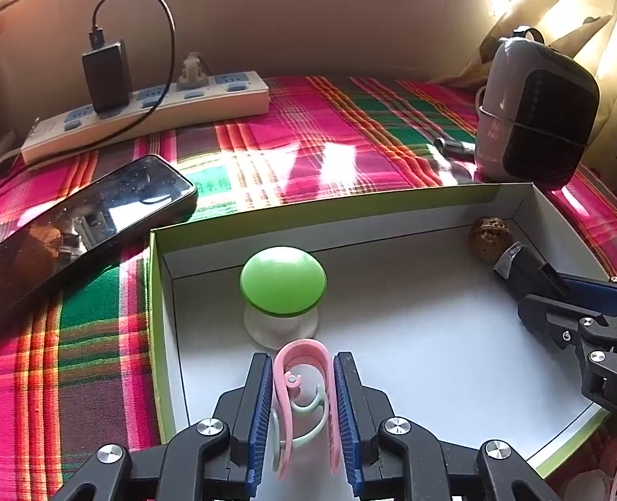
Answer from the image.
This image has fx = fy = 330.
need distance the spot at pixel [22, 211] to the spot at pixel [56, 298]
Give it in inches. 4.8
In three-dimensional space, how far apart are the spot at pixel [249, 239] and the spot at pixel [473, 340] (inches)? 4.8
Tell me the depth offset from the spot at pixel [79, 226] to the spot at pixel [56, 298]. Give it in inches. -1.0
